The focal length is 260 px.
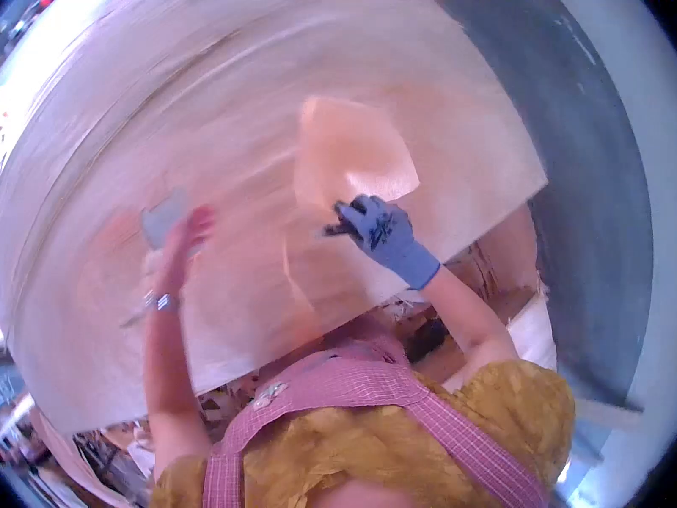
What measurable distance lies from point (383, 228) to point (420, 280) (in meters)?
0.10

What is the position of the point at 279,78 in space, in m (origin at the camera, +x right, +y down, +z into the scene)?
(-0.126, -0.383, 0.463)

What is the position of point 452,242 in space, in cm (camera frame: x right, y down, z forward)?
(28.5, -2.6, 60.5)

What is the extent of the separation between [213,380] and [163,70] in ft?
2.57

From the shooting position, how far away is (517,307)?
1.21m

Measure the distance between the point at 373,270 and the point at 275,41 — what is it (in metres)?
0.58

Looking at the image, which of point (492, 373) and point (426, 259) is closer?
point (492, 373)

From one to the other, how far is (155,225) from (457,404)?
64.4 centimetres

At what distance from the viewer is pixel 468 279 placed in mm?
1476

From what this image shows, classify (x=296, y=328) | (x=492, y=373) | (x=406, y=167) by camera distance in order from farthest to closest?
1. (x=296, y=328)
2. (x=406, y=167)
3. (x=492, y=373)

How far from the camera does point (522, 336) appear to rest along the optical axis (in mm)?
959

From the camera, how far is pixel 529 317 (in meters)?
0.99

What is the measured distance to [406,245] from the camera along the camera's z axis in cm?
39.3

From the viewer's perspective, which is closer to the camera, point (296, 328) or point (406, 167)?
point (406, 167)

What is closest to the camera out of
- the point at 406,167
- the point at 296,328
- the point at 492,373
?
the point at 492,373

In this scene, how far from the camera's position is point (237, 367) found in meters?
0.56

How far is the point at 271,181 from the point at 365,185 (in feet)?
0.62

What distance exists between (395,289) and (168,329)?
0.47 metres

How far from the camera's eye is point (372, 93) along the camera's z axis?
48.6 cm

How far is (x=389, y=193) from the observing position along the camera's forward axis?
1.622ft

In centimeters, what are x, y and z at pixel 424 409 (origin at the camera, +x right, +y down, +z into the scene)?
(8.8, 15.6, 21.7)

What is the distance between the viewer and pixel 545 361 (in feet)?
3.19
